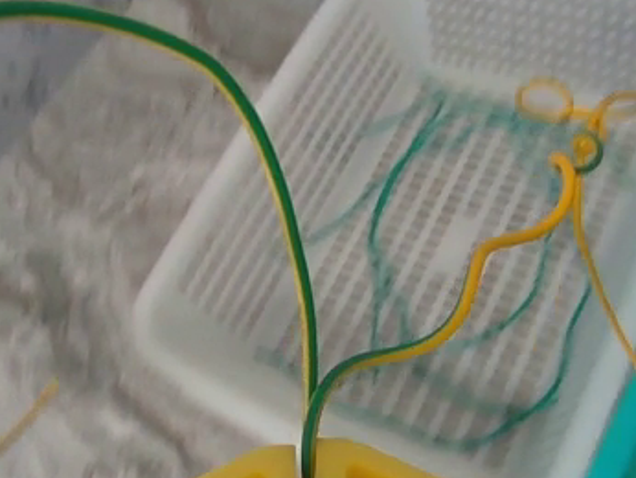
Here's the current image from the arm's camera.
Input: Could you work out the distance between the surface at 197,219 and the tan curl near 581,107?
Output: 285 millimetres.
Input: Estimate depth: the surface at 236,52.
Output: 669 millimetres.
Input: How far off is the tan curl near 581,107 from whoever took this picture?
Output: 516 millimetres.
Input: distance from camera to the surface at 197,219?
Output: 452 millimetres.
